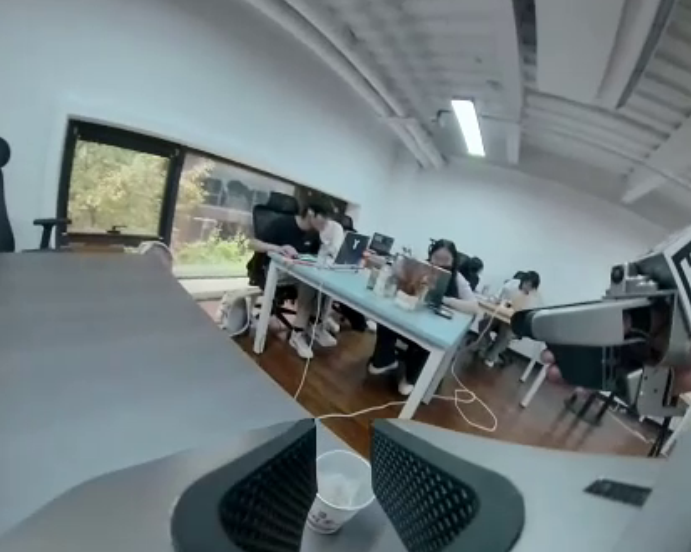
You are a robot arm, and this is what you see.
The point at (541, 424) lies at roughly 1.80 m from the camera.
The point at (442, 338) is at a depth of 1.00 m.
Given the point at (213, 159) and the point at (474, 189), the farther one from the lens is the point at (474, 189).
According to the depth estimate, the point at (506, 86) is 1.78 m from the camera.
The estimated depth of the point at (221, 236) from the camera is 2.47 m.
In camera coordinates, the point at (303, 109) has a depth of 2.52 m.
